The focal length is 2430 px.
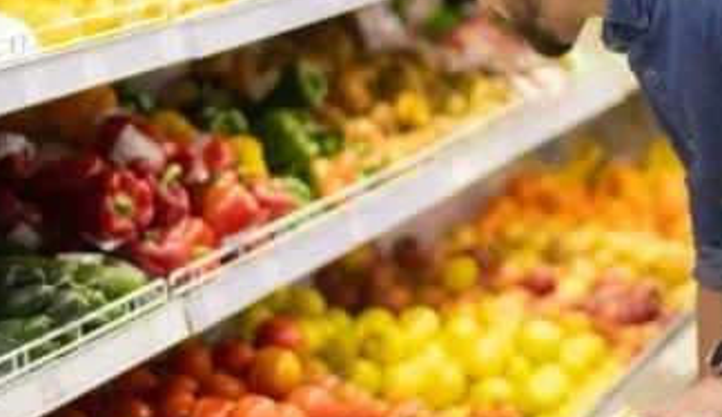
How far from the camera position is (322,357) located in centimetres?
532

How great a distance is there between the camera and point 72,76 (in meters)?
3.42

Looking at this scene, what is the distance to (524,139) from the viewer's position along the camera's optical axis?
583 centimetres

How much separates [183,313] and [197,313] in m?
0.05

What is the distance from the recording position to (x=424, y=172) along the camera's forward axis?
17.0 ft

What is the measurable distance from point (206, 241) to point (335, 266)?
1648mm

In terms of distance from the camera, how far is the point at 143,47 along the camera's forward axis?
3726 millimetres

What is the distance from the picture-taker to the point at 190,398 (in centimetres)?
464

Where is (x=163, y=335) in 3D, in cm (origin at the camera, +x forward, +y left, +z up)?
(381, 31, -20)

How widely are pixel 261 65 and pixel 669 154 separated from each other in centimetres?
279

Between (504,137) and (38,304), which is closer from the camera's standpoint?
(38,304)

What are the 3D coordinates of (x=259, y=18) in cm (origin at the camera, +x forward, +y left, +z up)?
(423, 18, 33)

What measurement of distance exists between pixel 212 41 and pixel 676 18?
1503 millimetres

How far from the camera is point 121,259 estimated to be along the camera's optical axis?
4077 millimetres

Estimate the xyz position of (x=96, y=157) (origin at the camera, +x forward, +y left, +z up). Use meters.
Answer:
(4.24, 0.46, 0.09)

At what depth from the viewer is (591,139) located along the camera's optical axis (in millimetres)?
7968

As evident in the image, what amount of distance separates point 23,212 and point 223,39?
1.45ft

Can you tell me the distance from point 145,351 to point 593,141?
4329mm

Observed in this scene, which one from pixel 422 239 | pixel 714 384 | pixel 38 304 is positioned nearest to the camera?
pixel 714 384

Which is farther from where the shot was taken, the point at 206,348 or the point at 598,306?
the point at 598,306

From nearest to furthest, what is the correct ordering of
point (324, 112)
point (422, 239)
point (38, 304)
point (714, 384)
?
point (714, 384)
point (38, 304)
point (324, 112)
point (422, 239)

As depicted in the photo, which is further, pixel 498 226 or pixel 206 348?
pixel 498 226

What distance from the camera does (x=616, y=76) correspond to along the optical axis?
6.72 meters
